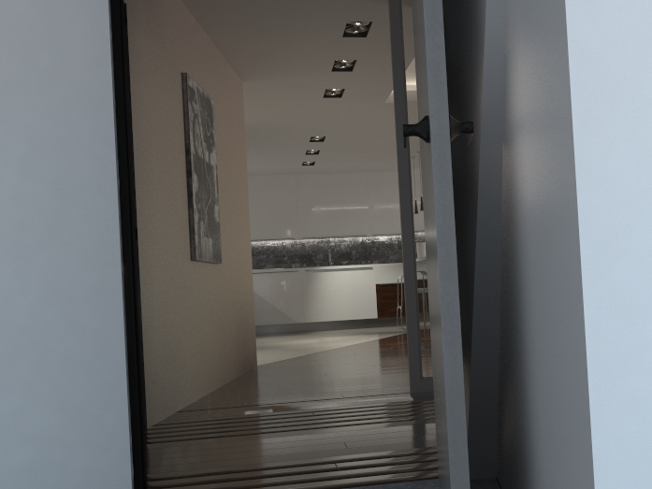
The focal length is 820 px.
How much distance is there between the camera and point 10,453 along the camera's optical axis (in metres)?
2.46

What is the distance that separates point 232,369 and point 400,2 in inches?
116

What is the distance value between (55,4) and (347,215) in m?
10.8

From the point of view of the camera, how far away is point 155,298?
14.5 feet

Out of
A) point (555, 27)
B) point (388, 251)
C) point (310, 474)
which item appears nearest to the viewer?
point (555, 27)

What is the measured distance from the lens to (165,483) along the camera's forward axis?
113 inches

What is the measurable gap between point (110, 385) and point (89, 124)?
766 millimetres

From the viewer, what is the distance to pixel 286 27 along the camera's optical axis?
19.5ft

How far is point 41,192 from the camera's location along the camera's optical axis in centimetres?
251

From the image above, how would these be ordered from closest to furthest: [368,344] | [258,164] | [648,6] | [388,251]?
[648,6], [368,344], [258,164], [388,251]

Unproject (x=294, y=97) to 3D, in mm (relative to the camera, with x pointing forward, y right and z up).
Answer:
(8075, -293, 1413)

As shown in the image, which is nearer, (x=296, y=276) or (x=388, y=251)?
(x=296, y=276)

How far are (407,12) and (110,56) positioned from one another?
2733mm

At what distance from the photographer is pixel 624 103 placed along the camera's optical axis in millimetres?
1100

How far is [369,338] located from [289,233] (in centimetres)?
354

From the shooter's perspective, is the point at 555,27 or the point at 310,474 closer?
the point at 555,27

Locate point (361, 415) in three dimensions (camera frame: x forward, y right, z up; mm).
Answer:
(4042, 175, -843)

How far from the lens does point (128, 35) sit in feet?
14.0

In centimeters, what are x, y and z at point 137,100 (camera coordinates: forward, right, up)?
(434, -94, 73)

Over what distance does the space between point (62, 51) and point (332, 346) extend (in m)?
6.93

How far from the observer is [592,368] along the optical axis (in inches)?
42.7

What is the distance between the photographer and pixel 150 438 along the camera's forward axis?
3.82 metres

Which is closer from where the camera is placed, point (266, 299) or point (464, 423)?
point (464, 423)
